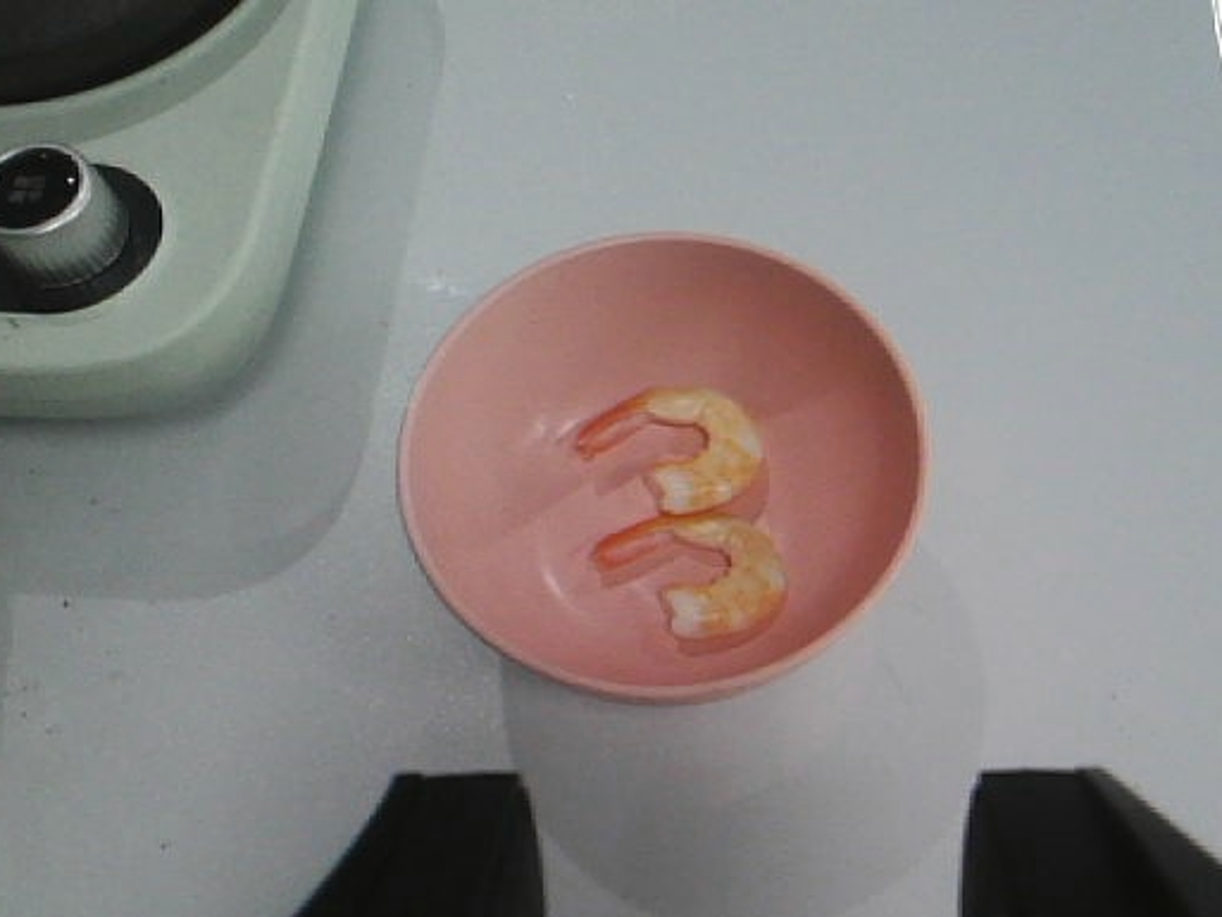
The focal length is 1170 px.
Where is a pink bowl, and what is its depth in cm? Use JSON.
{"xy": [613, 320], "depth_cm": 34.0}
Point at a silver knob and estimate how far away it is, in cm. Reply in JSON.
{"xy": [46, 208], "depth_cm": 30.3}
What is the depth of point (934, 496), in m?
0.361
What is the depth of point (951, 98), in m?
0.426
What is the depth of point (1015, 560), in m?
0.352
